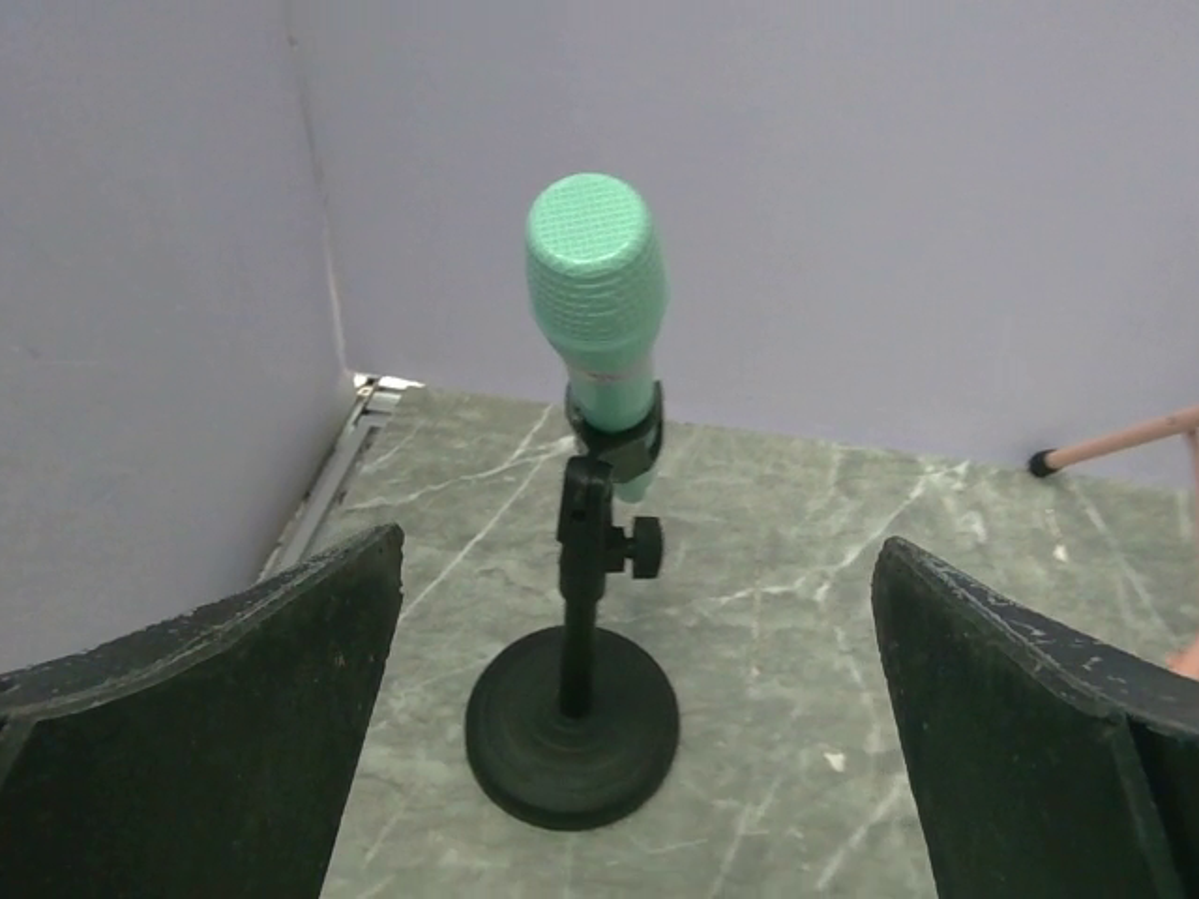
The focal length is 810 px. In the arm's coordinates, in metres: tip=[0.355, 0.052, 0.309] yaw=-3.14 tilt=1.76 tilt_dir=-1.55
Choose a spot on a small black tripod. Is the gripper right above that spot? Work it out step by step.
Small black tripod: at (574, 735)
Going straight down, the gripper lands: below the picture
Gap right in the picture ≈ -0.017 m
Gap up in the picture ≈ 0.124 m
Picture right, in the arm's axes = (cos(yaw), sin(yaw)) = (cos(-3.14), sin(-3.14)) = (-1.000, -0.002)
Picture up, in the arm's axes = (-sin(yaw), cos(yaw)) = (0.002, -1.000)
Move = gap right * picture right + gap up * picture up = -0.017 * (-1.000, -0.002) + 0.124 * (0.002, -1.000) = (0.017, -0.124) m
New position = tip + move = (0.355, 0.052) + (0.017, -0.124) = (0.372, -0.072) m
Length of the move = sqrt(0.017^2 + (-0.124)^2) = 0.125 m
Lined up (within 0.02 m)? 0.125 >= 0.02, so no
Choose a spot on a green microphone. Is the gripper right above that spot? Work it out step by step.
Green microphone: at (596, 272)
Going straight down, the gripper lands: below the picture
Gap right in the picture ≈ -0.017 m
Gap up in the picture ≈ 0.110 m
Picture right, in the arm's axes = (cos(yaw), sin(yaw)) = (cos(-3.14), sin(-3.14)) = (-1.000, -0.002)
Picture up, in the arm's axes = (-sin(yaw), cos(yaw)) = (0.002, -1.000)
Move = gap right * picture right + gap up * picture up = -0.017 * (-1.000, -0.002) + 0.110 * (0.002, -1.000) = (0.017, -0.110) m
New position = tip + move = (0.355, 0.052) + (0.017, -0.110) = (0.372, -0.058) m
Length of the move = sqrt(0.017^2 + (-0.110)^2) = 0.111 m
Lined up (within 0.02 m)? 0.111 >= 0.02, so no
